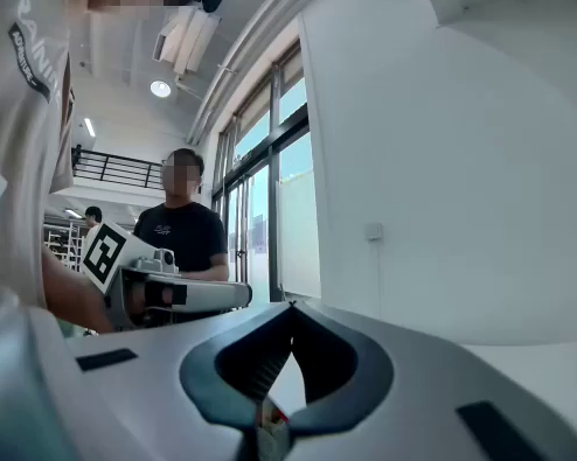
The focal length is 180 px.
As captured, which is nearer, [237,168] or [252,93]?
[237,168]

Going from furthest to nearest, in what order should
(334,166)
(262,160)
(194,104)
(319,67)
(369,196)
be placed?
(194,104) → (262,160) → (319,67) → (334,166) → (369,196)

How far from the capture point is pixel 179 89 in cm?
382.1

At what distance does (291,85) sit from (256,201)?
205.1 cm

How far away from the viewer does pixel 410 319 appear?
0.675m

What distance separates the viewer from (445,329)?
0.543 m

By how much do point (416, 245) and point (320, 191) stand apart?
66.8cm

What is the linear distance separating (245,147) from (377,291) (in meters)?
3.452

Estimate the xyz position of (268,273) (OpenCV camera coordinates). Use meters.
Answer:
(-0.260, 0.549, 2.213)

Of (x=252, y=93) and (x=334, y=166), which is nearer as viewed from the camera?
(x=334, y=166)

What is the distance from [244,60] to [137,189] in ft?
15.104

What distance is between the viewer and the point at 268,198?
7.278 ft

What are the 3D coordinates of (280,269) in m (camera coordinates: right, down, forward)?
(-0.089, 0.448, 2.032)

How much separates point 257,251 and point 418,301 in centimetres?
205.8

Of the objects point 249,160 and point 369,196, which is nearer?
point 369,196

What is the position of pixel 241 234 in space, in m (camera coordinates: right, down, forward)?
(-0.785, 0.062, 2.888)

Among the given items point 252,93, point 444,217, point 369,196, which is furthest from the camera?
point 252,93

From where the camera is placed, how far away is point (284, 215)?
2065mm

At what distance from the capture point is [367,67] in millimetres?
851

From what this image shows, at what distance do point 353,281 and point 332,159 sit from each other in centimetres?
77.5

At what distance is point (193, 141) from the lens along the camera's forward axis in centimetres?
539.4

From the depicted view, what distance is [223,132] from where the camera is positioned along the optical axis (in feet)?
15.804

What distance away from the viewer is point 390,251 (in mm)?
782
